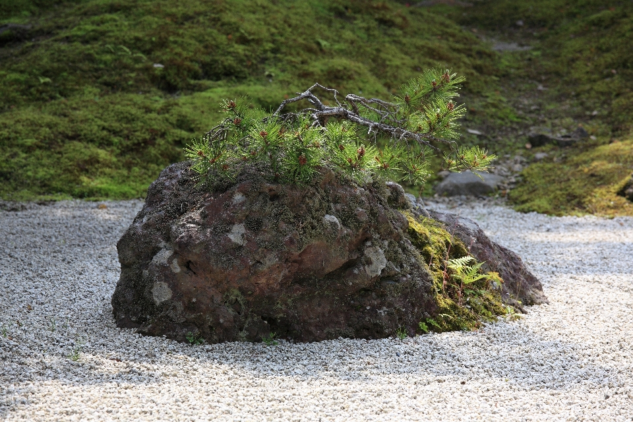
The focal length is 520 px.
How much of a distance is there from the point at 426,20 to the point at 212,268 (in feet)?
55.1

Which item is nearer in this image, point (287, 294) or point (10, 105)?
point (287, 294)

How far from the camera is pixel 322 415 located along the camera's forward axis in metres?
3.46

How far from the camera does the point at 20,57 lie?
1260 centimetres

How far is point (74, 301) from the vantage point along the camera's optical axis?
17.7 feet

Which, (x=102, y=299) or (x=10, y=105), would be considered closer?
(x=102, y=299)

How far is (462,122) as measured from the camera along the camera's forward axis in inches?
536

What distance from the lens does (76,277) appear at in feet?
20.3

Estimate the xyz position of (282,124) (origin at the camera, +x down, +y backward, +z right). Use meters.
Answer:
(-0.73, -4.47, -0.29)

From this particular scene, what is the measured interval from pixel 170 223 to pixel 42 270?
2.63m

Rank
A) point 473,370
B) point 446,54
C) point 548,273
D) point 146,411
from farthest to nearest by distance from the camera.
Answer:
point 446,54, point 548,273, point 473,370, point 146,411

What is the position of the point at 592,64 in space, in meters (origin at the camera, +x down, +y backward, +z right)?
(-4.38, -15.73, 8.28)

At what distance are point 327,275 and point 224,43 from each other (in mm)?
10515

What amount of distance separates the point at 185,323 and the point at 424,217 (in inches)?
111

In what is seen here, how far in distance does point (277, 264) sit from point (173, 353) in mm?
1106

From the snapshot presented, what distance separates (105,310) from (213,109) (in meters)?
7.32

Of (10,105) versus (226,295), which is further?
(10,105)

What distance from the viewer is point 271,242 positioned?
4375 mm

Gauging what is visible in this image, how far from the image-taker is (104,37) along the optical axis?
43.5 ft

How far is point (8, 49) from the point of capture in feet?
43.2

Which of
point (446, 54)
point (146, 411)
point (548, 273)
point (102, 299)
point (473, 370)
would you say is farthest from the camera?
point (446, 54)

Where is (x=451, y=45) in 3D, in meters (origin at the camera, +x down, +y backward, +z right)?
(-5.29, -16.81, 4.32)

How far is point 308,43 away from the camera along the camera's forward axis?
14.6m
